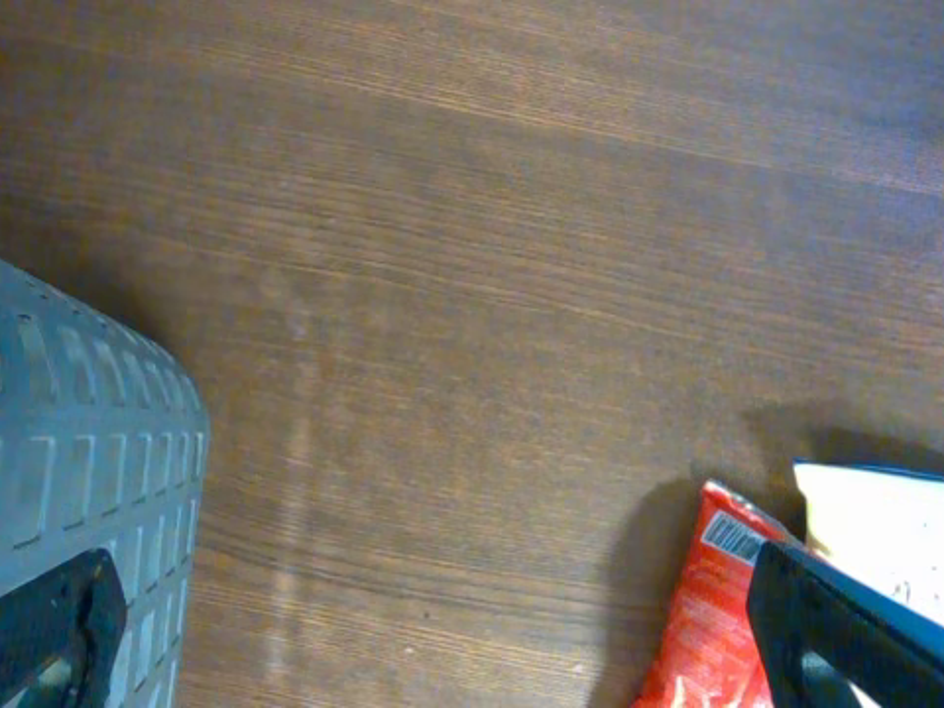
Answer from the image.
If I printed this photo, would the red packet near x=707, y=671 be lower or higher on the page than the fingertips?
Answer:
Lower.
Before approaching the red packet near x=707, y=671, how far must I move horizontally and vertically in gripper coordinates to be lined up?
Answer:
Right by 12.7 cm, down by 19.7 cm.
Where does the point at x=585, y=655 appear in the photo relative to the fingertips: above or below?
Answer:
Below.
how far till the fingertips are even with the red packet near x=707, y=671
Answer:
Approximately 13.5 cm.
